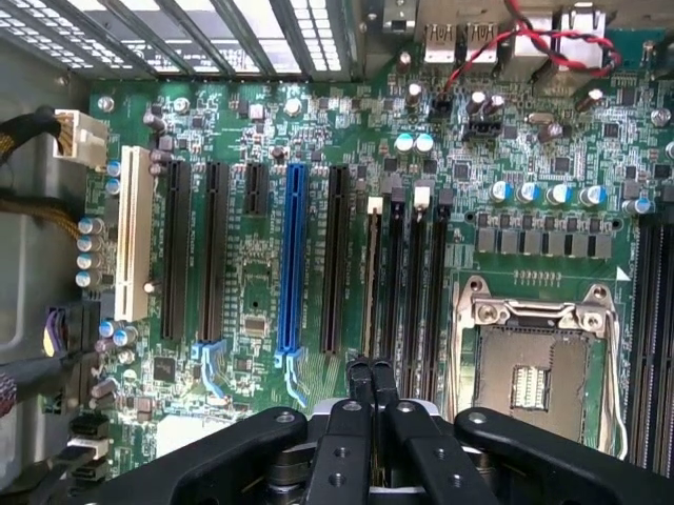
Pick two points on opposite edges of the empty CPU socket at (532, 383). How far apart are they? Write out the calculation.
True span ≈ 4.9 cm
Opposite edges: (477, 379), (583, 387)
Span in pixels = √((583 - 477)² + (387 - 379)²) = 106 px
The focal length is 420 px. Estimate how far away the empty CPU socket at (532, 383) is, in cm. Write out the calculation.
Depth = focal length × true span / span in pixels = 420 × 4.9 / 106 = 19.4 cm
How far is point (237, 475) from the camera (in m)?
0.089
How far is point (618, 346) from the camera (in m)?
0.190
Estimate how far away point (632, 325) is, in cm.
19.0
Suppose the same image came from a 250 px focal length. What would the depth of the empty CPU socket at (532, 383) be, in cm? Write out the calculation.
Depth = focal length × true span / span in pixels = 250 × 4.9 / 106 = 11.6 cm
